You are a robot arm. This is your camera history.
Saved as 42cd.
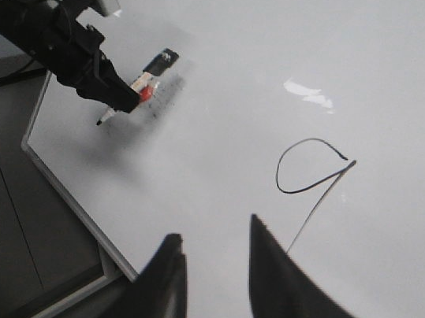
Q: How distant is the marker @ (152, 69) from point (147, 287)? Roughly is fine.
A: ~486mm
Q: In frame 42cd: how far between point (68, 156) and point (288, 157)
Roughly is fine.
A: Around 465mm, point to point.
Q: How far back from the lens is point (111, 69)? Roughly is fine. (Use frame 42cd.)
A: Estimated at 470mm.
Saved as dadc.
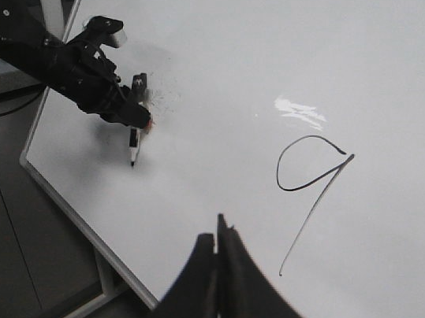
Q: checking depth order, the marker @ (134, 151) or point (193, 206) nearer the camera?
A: That's point (193, 206).
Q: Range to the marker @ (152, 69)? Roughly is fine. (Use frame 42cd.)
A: Approximately 539mm.
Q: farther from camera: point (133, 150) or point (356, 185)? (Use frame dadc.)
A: Point (133, 150) lies farther out.
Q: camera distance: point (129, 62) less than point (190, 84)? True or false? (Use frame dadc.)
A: False.
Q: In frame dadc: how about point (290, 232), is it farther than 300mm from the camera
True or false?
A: True.
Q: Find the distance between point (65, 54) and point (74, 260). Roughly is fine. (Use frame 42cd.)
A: Roughly 967mm.
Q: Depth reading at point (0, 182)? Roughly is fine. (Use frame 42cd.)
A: 952mm.
